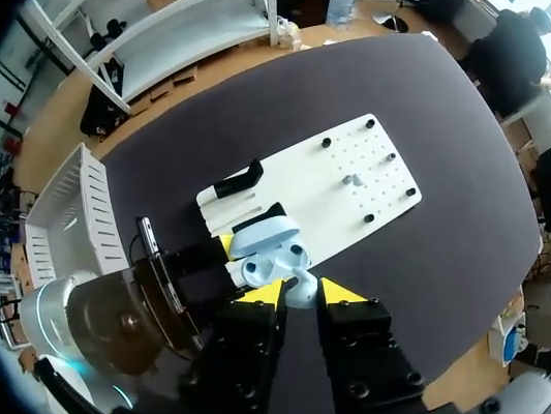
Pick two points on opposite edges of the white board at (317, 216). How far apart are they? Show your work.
True span ≈ 15.9 cm
Edges: (284, 150), (336, 254)
Span in pixels = √((336 − 284)² + (254 − 150)²) = 116 px
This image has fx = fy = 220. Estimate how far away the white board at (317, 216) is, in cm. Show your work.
Distance = focal length × true span / span in pixels = 220 × 15.9 / 116 = 30.2 cm
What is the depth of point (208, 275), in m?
0.267
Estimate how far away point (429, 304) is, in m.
0.286
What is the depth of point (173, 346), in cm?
12.3
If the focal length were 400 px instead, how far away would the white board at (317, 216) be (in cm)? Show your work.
Distance = focal length × true span / span in pixels = 400 × 15.9 / 116 = 54.8 cm
